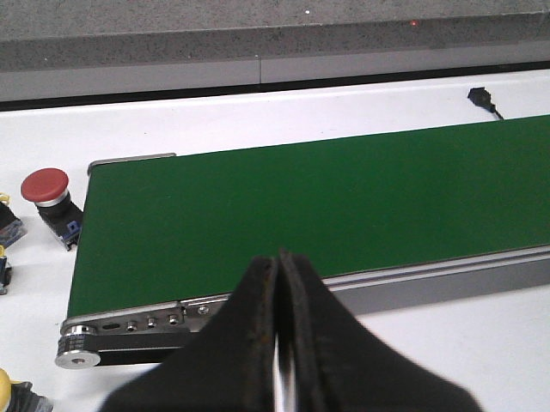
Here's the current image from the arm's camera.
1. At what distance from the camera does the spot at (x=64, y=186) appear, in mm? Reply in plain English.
From the viewpoint of this photo, the spot at (x=64, y=186) is 366mm away.
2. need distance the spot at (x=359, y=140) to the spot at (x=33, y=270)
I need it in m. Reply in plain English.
A straight line from the spot at (x=359, y=140) to the spot at (x=33, y=270) would be 0.330m long.
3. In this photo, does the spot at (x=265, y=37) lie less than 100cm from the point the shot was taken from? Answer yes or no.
yes
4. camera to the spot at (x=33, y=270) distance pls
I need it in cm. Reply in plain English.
The z-distance from the camera to the spot at (x=33, y=270) is 39.1cm.
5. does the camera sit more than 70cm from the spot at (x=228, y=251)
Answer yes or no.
no
